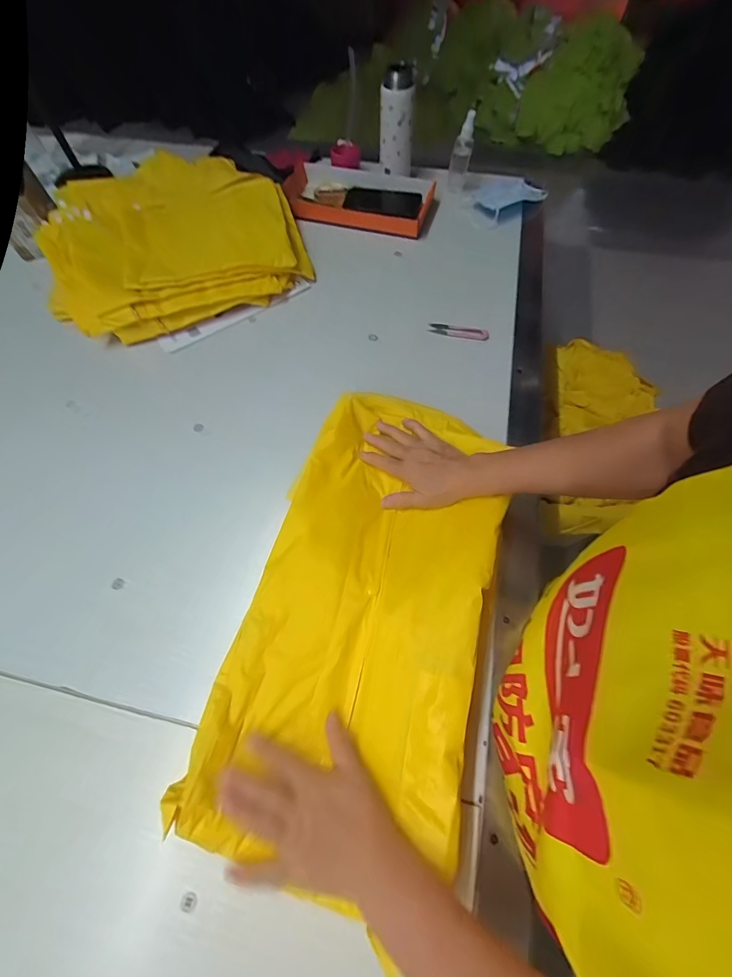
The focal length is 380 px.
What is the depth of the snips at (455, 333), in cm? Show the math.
Edges: (428, 328), (489, 337)
True span ≈ 10.6 cm
Span in the image = √((489 − 428)² + (337 − 328)²) = 62 px
Depth = focal length × true span / span in the image = 380 × 10.6 / 62 = 65.0 cm
